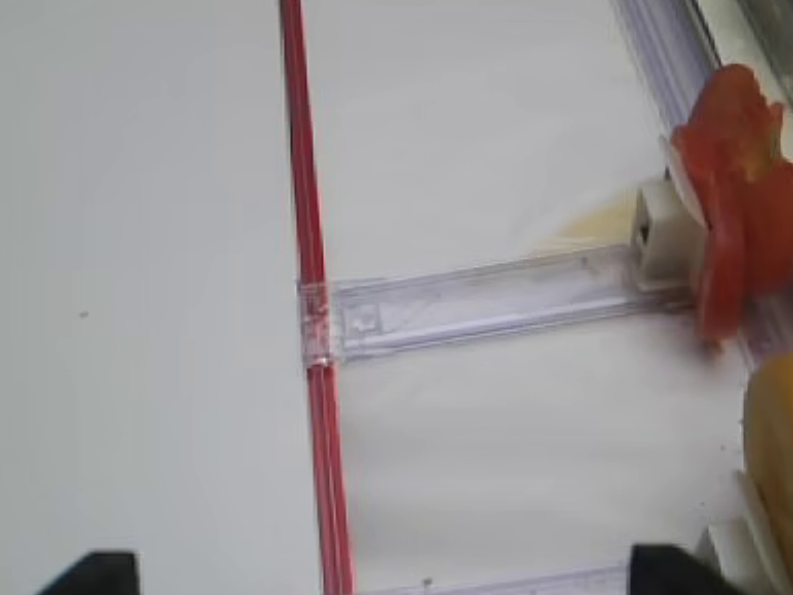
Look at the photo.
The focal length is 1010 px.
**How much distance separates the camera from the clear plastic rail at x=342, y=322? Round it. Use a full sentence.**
From the lens, the clear plastic rail at x=342, y=322 is about 41 centimeters away.

